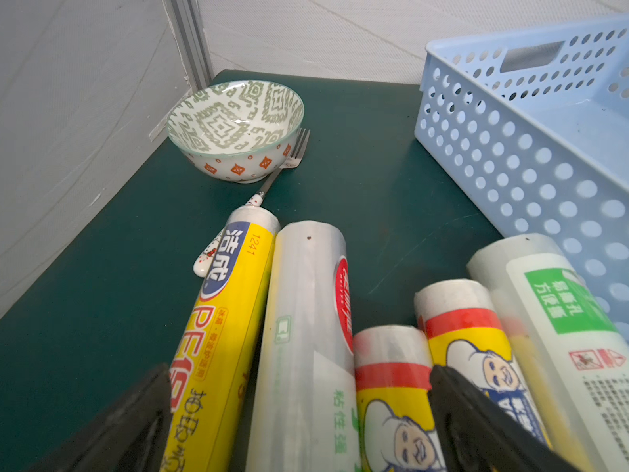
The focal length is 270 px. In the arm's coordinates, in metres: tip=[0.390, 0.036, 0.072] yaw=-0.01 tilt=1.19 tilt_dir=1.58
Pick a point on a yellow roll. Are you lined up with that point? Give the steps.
Yellow roll: pixel (224, 329)
Where the gripper would land if it went straight down: (306, 394)
Gap right in the picture ≈ -0.042 m
Gap up in the picture ≈ 0.031 m
Picture right, in the arm's axes = (cos(yaw), sin(yaw)) = (cos(-0.01), sin(-0.01)) = (1.000, -0.010)
Picture up, in the arm's axes = (-sin(yaw), cos(yaw)) = (0.010, 1.000)
Move = gap right · picture right + gap up · picture up = -0.042 · (1.000, -0.010) + 0.031 · (0.010, 1.000) = (-0.042, 0.031) m
New position = tip + move = (0.390, 0.036) + (-0.042, 0.031) = (0.348, 0.067) m
Distance to move = √((-0.042)² + 0.031²) = 0.052 m
Lined up (within 0.02 m)? 0.052 ≥ 0.02, so no
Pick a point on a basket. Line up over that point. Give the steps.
Basket: pixel (504, 164)
Where the gripper would land if it went straight down: (306, 394)
Gap right in the picture ≈ 0.146 m
Gap up in the picture ≈ 0.137 m
Picture right, in the arm's axes = (cos(yaw), sin(yaw)) = (cos(-0.01), sin(-0.01)) = (1.000, -0.010)
Picture up, in the arm's axes = (-sin(yaw), cos(yaw)) = (0.010, 1.000)
Move = gap right · picture right + gap up · picture up = 0.146 · (1.000, -0.010) + 0.137 · (0.010, 1.000) = (0.147, 0.136) m
New position = tip + move = (0.390, 0.036) + (0.147, 0.136) = (0.537, 0.172) m
Distance to move = √(0.147² + 0.136²) = 0.200 m
Lined up before the move (within 0.02 m)? 0.200 ≥ 0.02, so no
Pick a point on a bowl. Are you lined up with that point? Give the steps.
Bowl: pixel (235, 123)
Where the gripper would land if it went straight down: (306, 394)
Gap right in the picture ≈ -0.079 m
Gap up in the picture ≈ 0.255 m
Picture right, in the arm's axes = (cos(yaw), sin(yaw)) = (cos(-0.01), sin(-0.01)) = (1.000, -0.010)
Picture up, in the arm's axes = (-sin(yaw), cos(yaw)) = (0.010, 1.000)
Move = gap right · picture right + gap up · picture up = -0.079 · (1.000, -0.010) + 0.255 · (0.010, 1.000) = (-0.076, 0.256) m
New position = tip + move = (0.390, 0.036) + (-0.076, 0.256) = (0.314, 0.292) m
Distance to move = √((-0.076)² + 0.256²) = 0.267 m
Lined up (within 0.02 m)? 0.267 ≥ 0.02, so no
